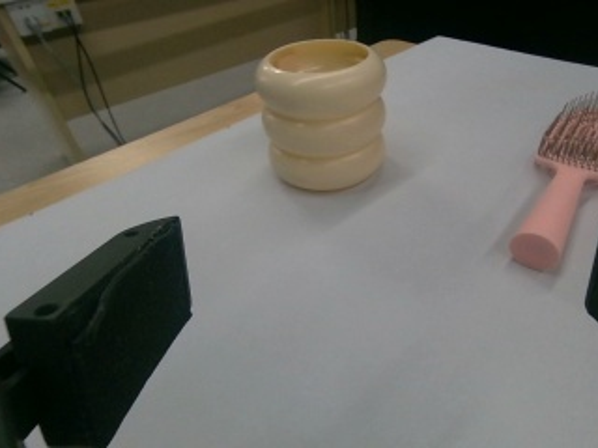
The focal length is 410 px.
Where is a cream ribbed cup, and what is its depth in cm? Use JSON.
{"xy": [320, 77], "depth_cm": 28.4}
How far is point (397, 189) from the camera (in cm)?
34.2
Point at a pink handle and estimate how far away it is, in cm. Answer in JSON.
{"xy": [537, 245], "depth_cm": 25.3}
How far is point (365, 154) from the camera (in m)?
0.33
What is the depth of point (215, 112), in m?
0.52
